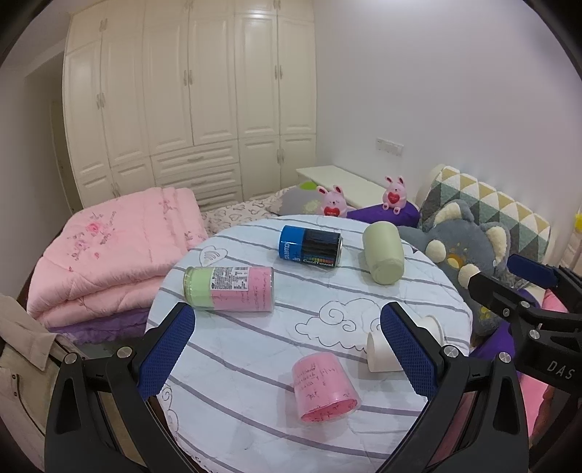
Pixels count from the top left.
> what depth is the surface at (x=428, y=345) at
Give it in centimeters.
6.8 cm from the camera.
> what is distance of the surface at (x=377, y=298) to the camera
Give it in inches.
Depth: 13.4 in.
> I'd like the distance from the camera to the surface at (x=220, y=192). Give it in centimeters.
It's roughly 197.5 cm from the lens.
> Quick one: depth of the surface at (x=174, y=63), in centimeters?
121.8 cm.
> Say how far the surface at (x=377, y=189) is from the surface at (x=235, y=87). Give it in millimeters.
1415 mm
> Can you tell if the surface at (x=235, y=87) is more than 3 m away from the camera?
nope
